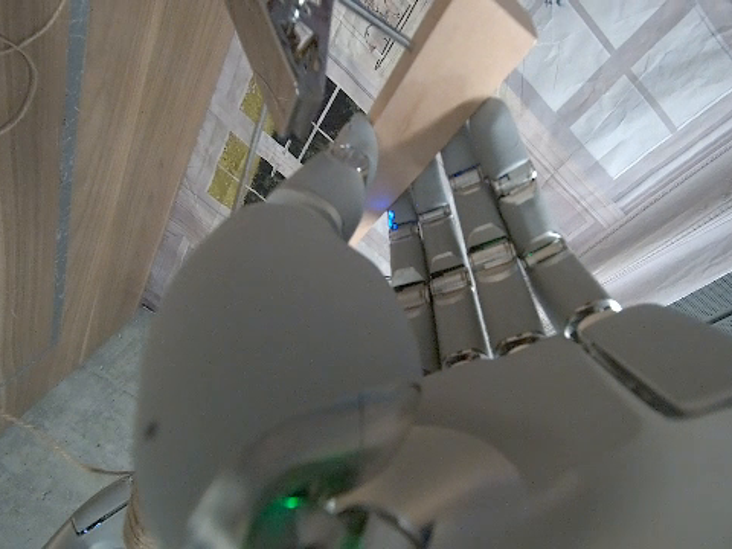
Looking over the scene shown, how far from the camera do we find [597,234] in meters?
0.552

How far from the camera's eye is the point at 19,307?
0.548 m

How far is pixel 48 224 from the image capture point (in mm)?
488

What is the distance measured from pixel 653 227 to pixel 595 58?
10.76 inches

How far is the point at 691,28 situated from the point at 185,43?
640 mm

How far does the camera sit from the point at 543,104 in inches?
18.53

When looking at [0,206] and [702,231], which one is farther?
[702,231]

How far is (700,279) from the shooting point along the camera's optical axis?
1.782ft

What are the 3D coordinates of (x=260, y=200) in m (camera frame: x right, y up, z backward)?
(-0.212, 0.138, -0.722)

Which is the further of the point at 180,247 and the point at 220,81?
the point at 180,247

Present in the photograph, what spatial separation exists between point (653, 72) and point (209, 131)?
2.323 ft

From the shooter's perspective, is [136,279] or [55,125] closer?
[55,125]

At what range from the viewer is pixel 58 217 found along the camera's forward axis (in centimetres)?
49.5

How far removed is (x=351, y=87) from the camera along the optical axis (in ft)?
1.799

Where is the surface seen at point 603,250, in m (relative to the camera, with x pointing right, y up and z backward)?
(0.421, 0.039, -0.562)

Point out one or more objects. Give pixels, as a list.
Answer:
- hanger [452, 77]

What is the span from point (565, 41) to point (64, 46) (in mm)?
549

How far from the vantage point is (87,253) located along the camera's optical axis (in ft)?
2.012
